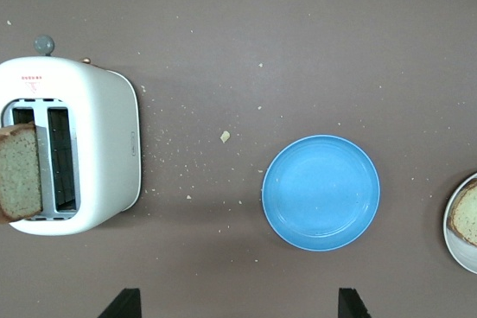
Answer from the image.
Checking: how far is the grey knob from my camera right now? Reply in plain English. The camera is 40.5 cm from the grey knob.
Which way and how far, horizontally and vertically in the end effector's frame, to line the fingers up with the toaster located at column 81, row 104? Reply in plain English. Shift 20.7 cm to the left and 11.8 cm up.
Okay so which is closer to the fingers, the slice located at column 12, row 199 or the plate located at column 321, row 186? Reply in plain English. The slice — that one's closer.
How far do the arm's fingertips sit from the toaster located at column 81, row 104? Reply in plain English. Approximately 34.3 cm.
